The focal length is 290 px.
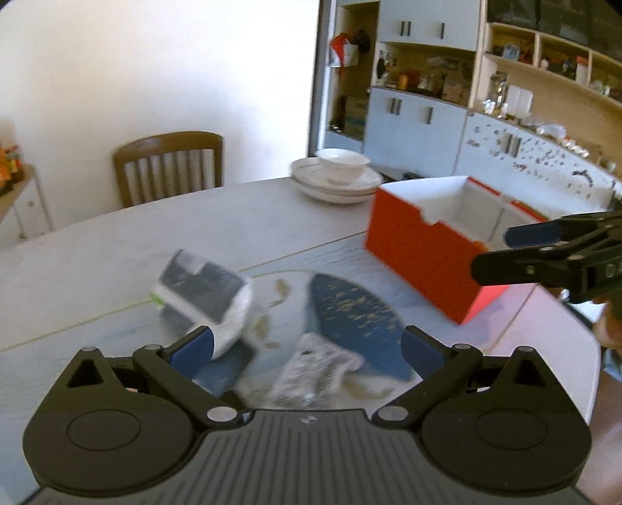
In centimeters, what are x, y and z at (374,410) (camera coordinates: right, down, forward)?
(6.4, 14.4, 24.6)

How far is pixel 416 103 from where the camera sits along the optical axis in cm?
203.7

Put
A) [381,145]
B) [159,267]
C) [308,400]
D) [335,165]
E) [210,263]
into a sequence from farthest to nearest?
[381,145] > [335,165] > [159,267] > [210,263] > [308,400]

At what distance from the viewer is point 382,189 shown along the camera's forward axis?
0.406 m

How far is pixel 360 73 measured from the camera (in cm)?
255.0

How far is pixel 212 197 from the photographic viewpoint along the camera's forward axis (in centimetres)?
58.4

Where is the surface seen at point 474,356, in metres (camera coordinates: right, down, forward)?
(0.059, 0.034, 0.086)

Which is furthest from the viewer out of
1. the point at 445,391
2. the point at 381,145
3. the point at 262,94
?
the point at 381,145

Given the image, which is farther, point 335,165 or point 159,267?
point 335,165

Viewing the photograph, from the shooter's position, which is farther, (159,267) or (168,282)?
(159,267)

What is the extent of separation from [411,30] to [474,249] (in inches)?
96.70

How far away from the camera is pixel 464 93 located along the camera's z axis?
1.751m

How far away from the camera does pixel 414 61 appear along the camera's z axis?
216.6 centimetres

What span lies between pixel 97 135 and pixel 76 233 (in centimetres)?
69.0

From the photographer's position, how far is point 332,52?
252.2cm

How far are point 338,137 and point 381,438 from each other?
3.222 m

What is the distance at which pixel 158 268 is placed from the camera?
1.278ft

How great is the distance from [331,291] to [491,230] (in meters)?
0.390

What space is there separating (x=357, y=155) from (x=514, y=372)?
24.33 inches

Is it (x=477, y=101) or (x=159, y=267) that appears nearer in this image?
(x=159, y=267)

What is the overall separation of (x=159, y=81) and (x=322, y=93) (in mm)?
2382

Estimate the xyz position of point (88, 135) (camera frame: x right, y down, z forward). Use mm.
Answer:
(-852, -479, 817)

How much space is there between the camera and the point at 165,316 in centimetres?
29.1
